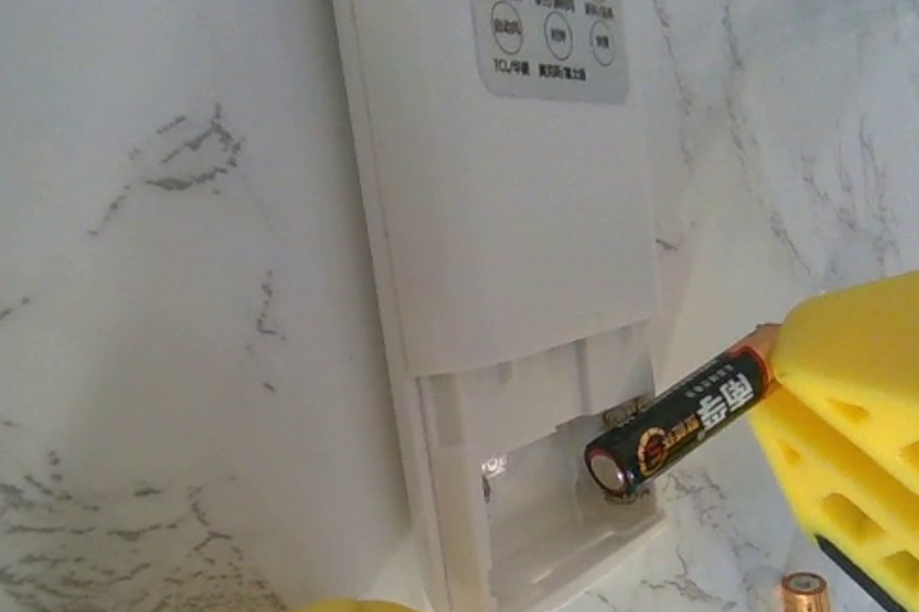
Q1. Reading the picture as a north-up map, is the battery near x=688, y=420 further south than the remote control?
A: no
B: yes
A1. B

Q2. If objects are stored in an array ordered by image column, with index 0 at the left, which gets the last index: the battery near x=688, y=420 or the remote control?
A: the battery
B: the remote control
A2. A

Q3. Held up as a printed transparency and seen from its printed side, which side of the battery near x=688, y=420 would the remote control be on, left or right?
A: left
B: right
A3. A

